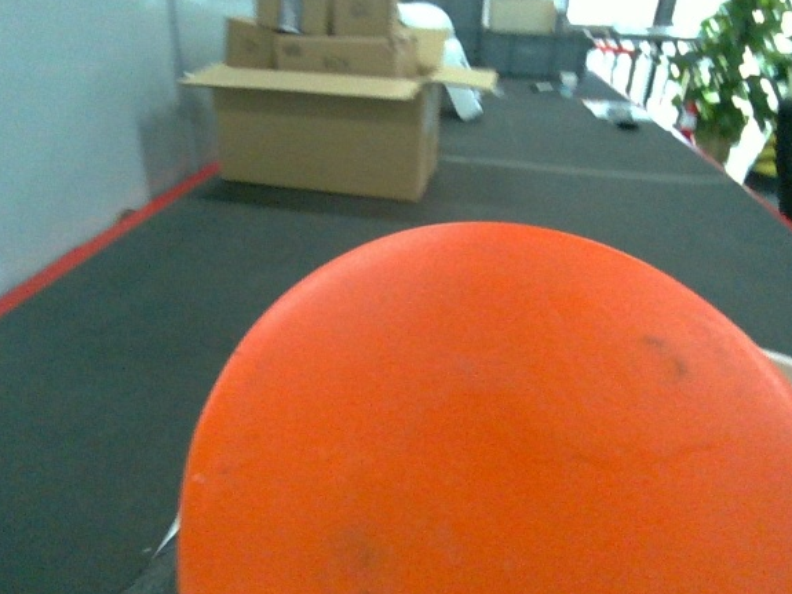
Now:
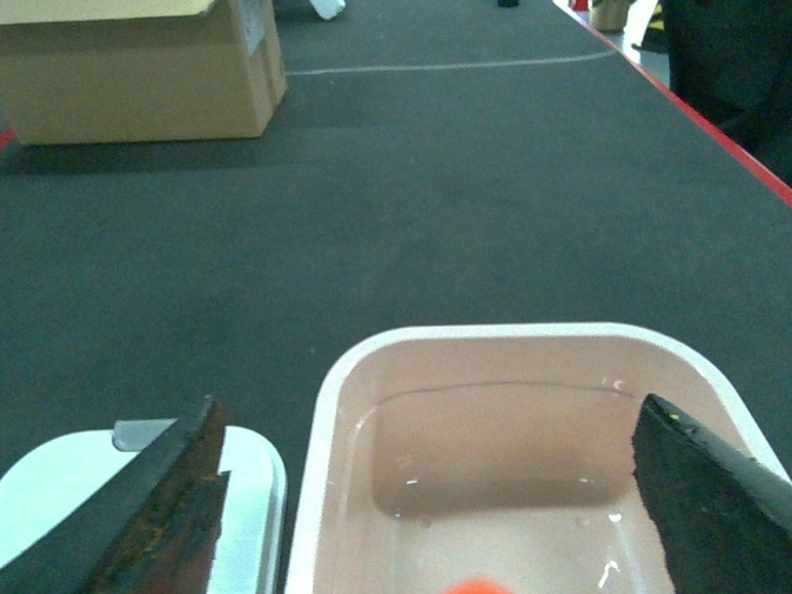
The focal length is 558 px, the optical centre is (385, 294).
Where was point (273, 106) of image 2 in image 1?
[427, 180]
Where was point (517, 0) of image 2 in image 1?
[636, 126]
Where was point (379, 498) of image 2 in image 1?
hidden
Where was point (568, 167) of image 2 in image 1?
[689, 264]
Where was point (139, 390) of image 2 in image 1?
hidden
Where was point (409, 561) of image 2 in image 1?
hidden
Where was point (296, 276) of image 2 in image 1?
hidden
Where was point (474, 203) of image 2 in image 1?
hidden
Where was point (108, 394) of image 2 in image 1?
hidden
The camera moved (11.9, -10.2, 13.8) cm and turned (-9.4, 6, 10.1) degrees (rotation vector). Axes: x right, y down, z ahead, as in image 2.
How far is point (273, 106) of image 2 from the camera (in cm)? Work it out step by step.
In image 1: (427, 180)
Lens distortion: small
Without the rotation = (427, 180) rotated by (9.4, -6, -10.1) degrees = (339, 80)
Parallax in x = 339 - 273 = 66 px
Pixels from centre = 339 - 385 = -46 px
Depth = (focal length · move right - pixels from centre · move ahead) / parallax = (558 · 11.9 - (-46) · 13.8) / 66 = (6640.2 - (-634.8)) / 66 = 7275 / 66 = 110.2 cm
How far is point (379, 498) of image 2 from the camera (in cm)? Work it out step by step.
In image 1: hidden, so can't triangulate
Depth by eye ≈ 40.5 cm
